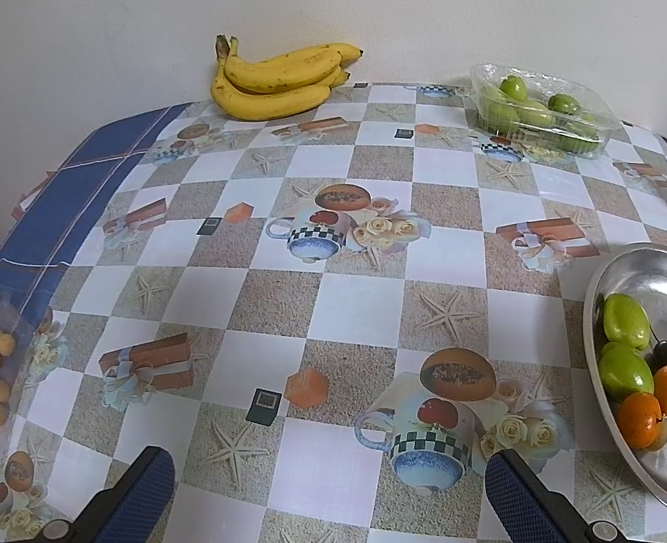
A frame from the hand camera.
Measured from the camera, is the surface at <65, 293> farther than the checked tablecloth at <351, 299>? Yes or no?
yes
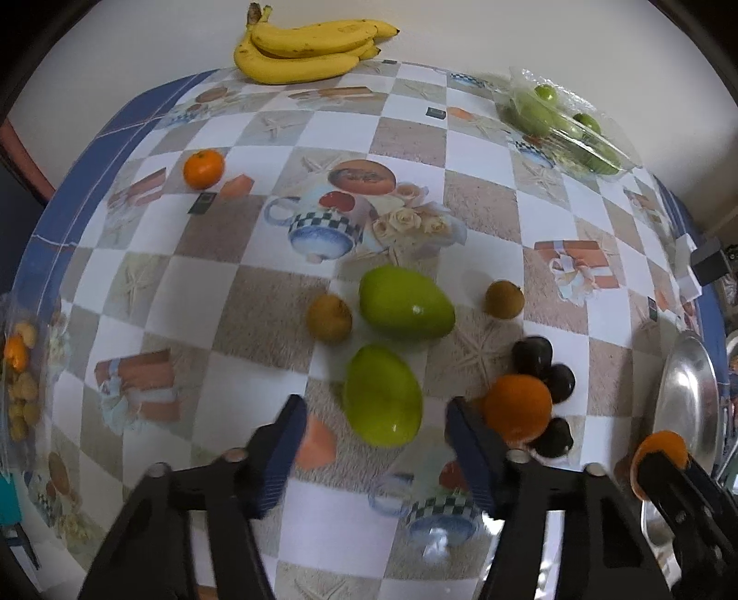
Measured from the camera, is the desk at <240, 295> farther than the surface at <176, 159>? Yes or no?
no
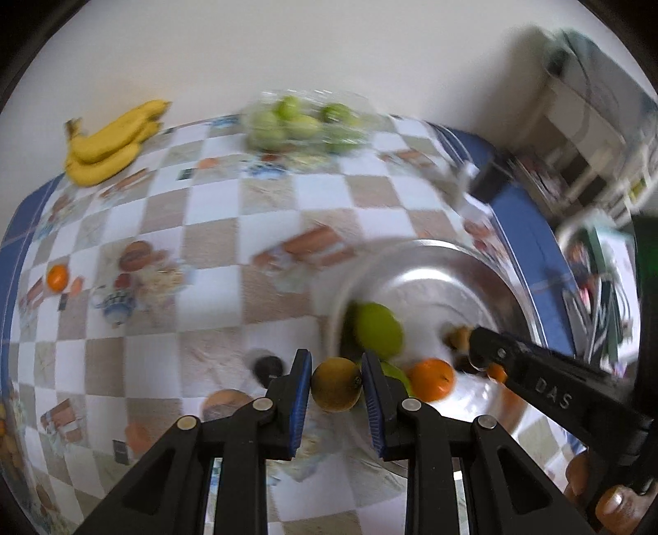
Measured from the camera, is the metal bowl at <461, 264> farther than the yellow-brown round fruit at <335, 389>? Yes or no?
yes
